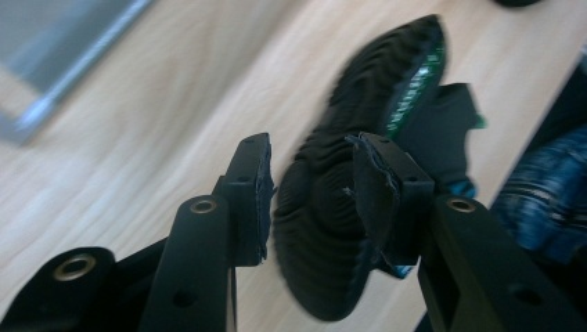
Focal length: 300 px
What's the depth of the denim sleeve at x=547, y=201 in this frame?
26.2cm
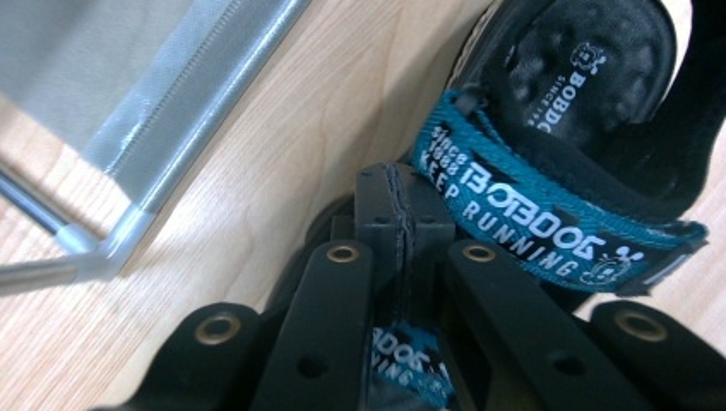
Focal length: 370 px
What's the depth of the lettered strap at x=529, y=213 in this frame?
9.0cm
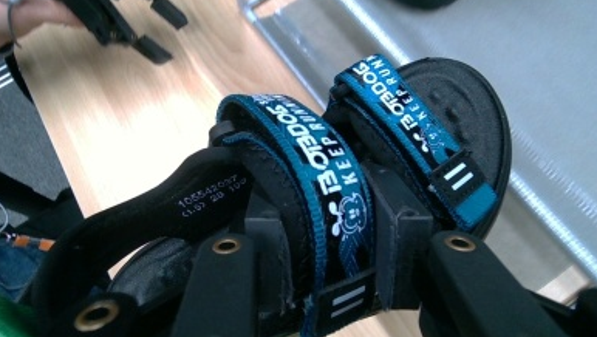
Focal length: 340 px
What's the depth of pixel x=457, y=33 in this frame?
40.0cm
